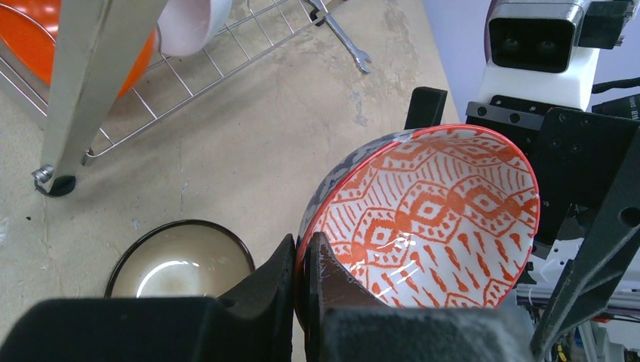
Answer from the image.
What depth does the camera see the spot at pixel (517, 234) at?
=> 15.4 centimetres
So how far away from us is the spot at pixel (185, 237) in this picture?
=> 26.2 centimetres
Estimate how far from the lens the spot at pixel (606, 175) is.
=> 16.9 centimetres
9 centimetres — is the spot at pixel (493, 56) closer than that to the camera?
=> no
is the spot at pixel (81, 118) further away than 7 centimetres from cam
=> yes
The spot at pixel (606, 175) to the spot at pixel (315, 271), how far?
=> 17.0 centimetres
